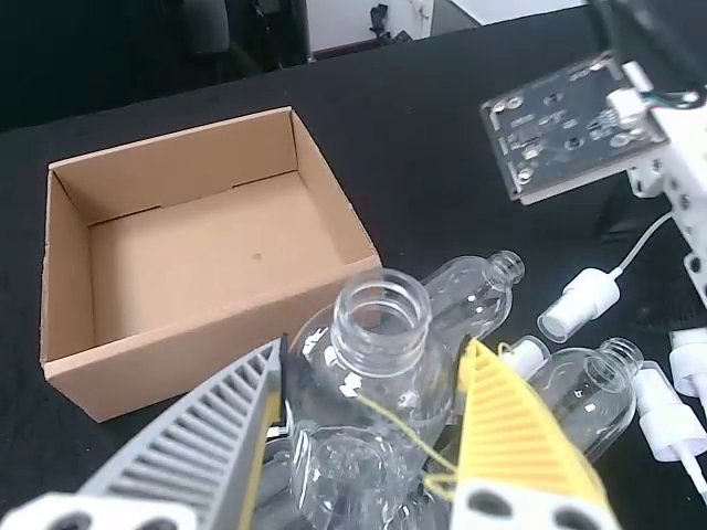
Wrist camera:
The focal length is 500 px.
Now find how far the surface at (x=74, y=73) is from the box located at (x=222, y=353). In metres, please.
0.508
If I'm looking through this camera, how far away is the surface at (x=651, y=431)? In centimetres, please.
22.5
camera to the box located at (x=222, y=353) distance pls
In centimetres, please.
24.3
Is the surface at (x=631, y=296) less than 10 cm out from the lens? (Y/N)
N
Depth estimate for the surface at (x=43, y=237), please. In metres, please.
0.358
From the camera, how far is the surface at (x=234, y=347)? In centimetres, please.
24.3
